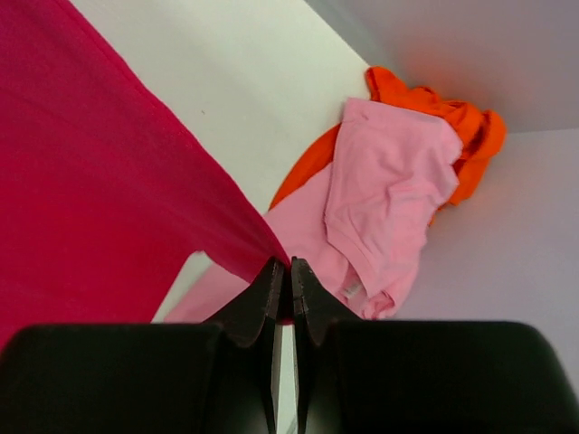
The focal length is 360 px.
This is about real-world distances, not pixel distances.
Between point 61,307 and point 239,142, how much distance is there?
221mm

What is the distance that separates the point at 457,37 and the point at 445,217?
23.1 centimetres

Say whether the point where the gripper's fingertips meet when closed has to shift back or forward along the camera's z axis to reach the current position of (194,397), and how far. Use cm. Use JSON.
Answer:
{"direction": "back", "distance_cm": 11.3}

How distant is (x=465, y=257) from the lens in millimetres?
444

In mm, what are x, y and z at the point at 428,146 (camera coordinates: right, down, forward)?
(146, -71, 366)

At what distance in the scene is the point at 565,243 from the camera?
1.200ft

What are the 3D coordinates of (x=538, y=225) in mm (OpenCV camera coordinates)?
(282, 11, 394)

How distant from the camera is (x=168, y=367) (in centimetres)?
3.3

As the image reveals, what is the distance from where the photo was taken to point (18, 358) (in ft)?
0.106

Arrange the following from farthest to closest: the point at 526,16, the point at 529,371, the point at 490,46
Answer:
1. the point at 490,46
2. the point at 526,16
3. the point at 529,371

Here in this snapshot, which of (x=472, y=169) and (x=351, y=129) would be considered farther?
(x=472, y=169)

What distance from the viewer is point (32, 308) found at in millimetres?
200

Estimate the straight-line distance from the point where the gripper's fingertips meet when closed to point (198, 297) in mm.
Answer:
236

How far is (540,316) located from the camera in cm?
35.4

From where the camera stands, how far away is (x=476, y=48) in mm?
365

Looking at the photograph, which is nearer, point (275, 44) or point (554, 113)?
point (275, 44)

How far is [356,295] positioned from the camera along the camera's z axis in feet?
1.299

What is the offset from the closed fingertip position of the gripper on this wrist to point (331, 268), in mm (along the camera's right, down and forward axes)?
(50, 39, 247)

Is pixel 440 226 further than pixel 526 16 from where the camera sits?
Yes

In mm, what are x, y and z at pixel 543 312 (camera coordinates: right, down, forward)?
(258, 97, 354)

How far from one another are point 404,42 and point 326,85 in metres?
0.102

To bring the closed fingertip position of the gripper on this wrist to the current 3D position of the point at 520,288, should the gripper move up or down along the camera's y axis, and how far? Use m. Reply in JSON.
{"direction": "down", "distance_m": 0.058}

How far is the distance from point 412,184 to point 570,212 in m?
0.171

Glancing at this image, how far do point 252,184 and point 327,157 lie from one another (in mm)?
93

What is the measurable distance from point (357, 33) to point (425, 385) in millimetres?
456

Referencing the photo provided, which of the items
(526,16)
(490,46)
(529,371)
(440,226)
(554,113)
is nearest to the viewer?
(529,371)

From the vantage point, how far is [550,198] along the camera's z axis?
0.397 metres
